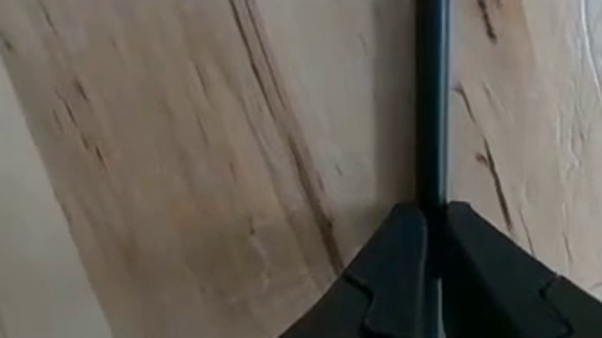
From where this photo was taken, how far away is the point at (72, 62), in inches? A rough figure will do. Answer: It's 3 in away.
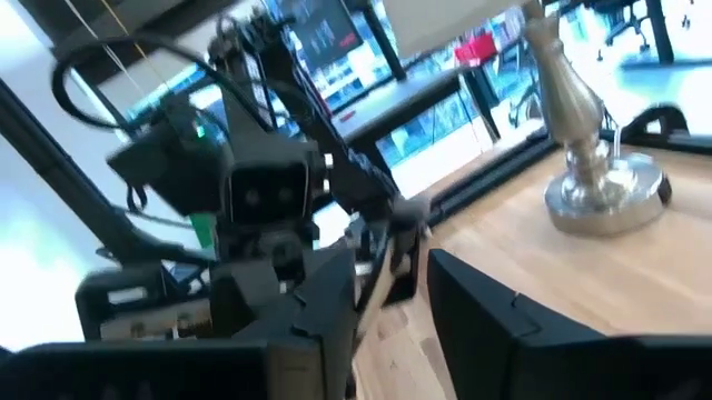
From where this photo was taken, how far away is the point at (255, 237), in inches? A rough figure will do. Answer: It's 8 in away.
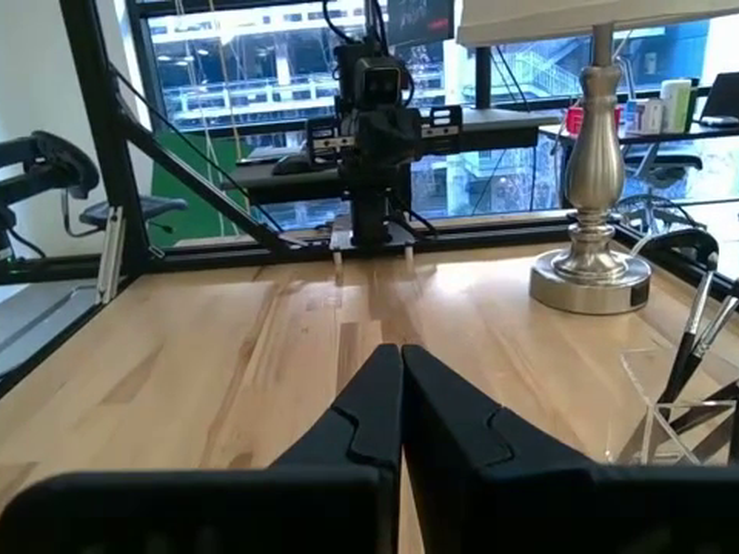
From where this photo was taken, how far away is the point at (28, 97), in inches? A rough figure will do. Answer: It's 118 in away.
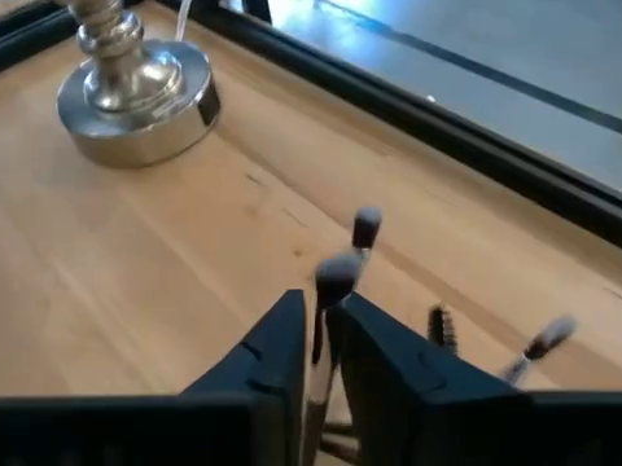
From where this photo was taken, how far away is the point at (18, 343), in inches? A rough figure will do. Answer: It's 9 in away.
